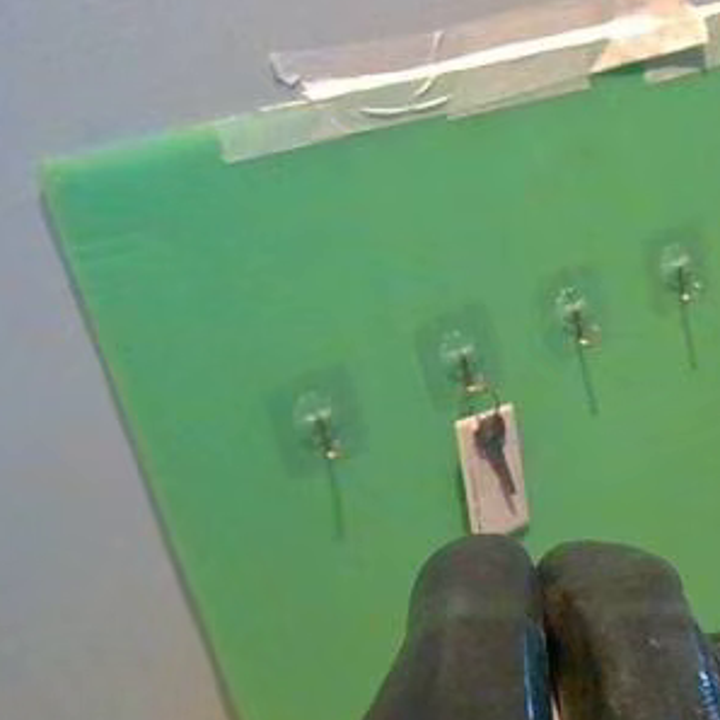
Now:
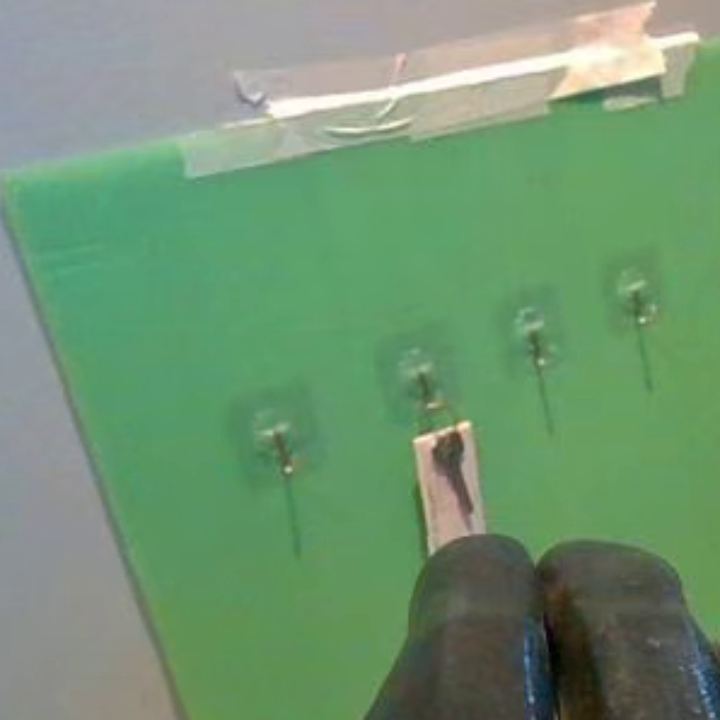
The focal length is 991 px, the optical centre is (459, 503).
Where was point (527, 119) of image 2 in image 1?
[567, 94]
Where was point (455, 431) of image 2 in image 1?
[497, 413]
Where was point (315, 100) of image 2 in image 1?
[352, 81]
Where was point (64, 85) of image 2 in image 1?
[100, 73]
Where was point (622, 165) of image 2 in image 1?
[664, 139]
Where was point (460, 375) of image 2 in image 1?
[501, 357]
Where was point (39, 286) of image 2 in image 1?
[80, 276]
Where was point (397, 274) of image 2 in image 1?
[436, 256]
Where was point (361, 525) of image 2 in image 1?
[403, 509]
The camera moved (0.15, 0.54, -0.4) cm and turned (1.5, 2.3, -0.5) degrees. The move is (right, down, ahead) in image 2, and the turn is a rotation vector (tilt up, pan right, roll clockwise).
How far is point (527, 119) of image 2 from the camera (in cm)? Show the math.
Match in image 1: (567, 94)
Lens distortion: small
Without the rotation = (567, 94) rotated by (-1.5, -2.3, 0.5) degrees = (529, 126)
Disparity in y = 126 - 119 = 7 px, too small to triangulate
Estimated depth ≈ 59.8 cm
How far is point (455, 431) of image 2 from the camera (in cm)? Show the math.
Match in image 1: (497, 413)
Lens distortion: small
Without the rotation = (497, 413) rotated by (-1.5, -2.3, 0.5) degrees = (458, 439)
Disparity in y = 439 - 431 = 8 px, too small to triangulate
Estimated depth ≈ 60.5 cm
